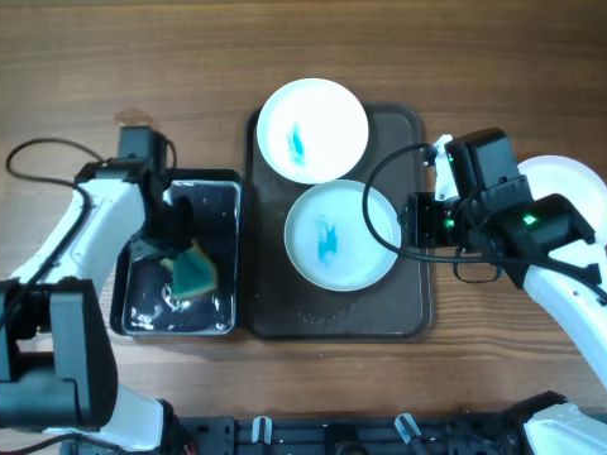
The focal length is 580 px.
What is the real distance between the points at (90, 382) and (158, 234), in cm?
32.7
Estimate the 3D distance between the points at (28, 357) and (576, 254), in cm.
46.8
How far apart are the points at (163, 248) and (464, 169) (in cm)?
42.3
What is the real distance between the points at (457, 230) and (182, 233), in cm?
37.5
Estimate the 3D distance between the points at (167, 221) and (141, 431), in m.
0.259
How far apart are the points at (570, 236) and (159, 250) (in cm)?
52.3
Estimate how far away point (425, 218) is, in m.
0.683
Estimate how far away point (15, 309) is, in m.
0.474
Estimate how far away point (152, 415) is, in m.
0.665
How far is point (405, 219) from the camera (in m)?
0.769
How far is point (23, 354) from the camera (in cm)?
47.7
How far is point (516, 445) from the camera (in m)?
0.699
